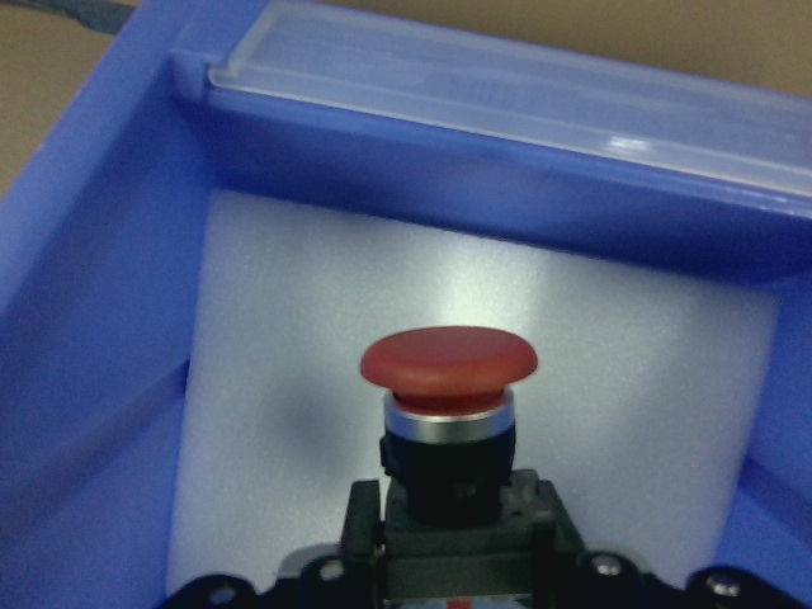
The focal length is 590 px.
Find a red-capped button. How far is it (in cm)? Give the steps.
Position in the image: (447, 368)
Edges: (360, 369), (534, 369)
Apparent size = 534 − 360 = 174 px
Physical size ≈ 4.2 cm
Distance = focal length × physical size / apparent size = 590 × 4.2 / 174 = 14.2 cm
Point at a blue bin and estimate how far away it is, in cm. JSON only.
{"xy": [673, 171], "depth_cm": 13.7}
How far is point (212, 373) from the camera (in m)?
0.18
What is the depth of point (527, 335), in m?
0.18
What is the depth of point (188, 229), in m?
0.16
